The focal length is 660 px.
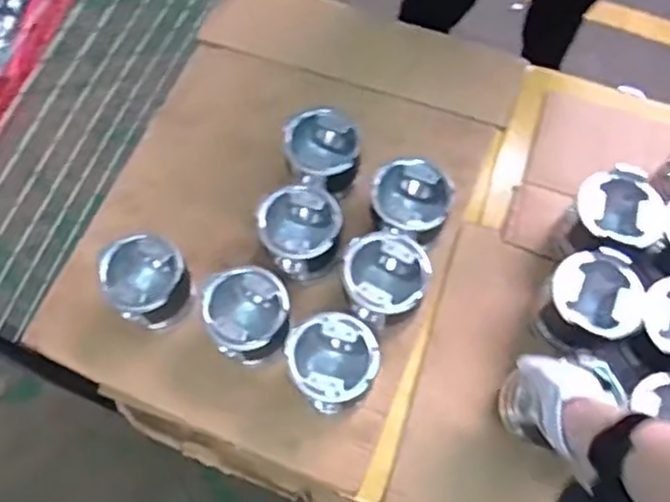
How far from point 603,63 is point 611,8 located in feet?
0.536

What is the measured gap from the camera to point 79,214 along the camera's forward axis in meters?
0.879

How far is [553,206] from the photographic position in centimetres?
89.3

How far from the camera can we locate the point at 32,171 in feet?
2.465

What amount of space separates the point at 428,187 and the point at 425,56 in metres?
0.266

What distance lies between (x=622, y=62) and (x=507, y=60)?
922mm

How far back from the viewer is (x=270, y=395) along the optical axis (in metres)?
0.810

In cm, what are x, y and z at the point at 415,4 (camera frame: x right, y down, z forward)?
(14.3, -43.6, 117.8)

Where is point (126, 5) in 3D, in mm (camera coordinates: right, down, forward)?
(-264, -310, 821)

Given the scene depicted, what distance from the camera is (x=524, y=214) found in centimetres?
89.4

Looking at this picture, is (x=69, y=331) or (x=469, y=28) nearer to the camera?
(x=69, y=331)

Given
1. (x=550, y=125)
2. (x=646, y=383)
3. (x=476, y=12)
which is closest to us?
(x=646, y=383)

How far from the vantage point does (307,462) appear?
0.777 metres

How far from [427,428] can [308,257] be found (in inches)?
9.63

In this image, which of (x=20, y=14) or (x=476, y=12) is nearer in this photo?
(x=20, y=14)

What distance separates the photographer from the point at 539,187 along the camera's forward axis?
911 millimetres

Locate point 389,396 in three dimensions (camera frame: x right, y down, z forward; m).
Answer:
(0.066, 0.177, 0.809)

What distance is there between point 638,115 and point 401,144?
0.328 metres

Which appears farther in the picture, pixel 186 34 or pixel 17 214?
pixel 186 34

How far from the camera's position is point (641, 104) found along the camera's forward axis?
0.958m

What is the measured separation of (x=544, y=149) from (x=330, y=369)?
0.442m

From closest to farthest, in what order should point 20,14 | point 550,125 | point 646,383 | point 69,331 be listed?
point 20,14, point 646,383, point 69,331, point 550,125

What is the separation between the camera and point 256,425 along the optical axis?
31.34 inches
